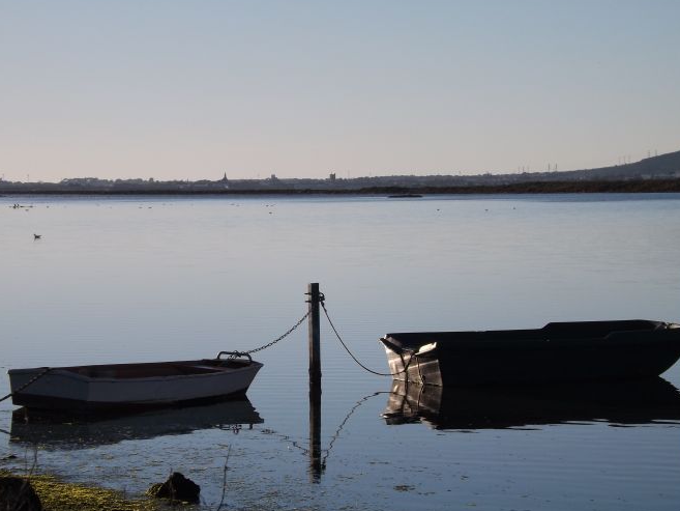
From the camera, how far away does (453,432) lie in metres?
18.2

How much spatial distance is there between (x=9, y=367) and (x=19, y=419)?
5518 mm

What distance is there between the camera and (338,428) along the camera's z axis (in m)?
18.5

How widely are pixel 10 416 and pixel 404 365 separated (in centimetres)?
788

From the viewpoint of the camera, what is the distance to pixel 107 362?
978 inches

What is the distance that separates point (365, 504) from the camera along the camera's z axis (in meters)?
13.6

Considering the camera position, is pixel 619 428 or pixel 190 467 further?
pixel 619 428

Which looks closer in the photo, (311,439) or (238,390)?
(311,439)

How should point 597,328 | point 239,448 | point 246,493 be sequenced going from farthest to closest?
point 597,328 > point 239,448 > point 246,493

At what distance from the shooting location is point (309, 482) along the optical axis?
14793 mm

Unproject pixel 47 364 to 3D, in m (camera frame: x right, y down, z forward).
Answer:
(-6.58, 2.44, 24.68)

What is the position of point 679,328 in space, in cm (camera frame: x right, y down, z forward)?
(729, 156, 2356)

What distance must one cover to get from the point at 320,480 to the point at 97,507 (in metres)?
3.27

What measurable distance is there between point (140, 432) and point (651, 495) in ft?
27.5

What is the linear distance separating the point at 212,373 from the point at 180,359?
5100 mm

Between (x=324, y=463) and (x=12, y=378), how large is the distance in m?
6.56

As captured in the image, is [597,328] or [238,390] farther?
[597,328]

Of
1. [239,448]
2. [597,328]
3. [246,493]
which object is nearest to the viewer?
[246,493]

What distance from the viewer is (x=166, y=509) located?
512 inches

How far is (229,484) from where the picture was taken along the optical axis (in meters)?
14.6

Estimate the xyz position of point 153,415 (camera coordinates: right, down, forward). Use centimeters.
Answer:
(-334, 286, 1968)

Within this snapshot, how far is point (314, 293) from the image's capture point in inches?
849

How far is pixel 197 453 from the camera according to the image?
16.5 meters
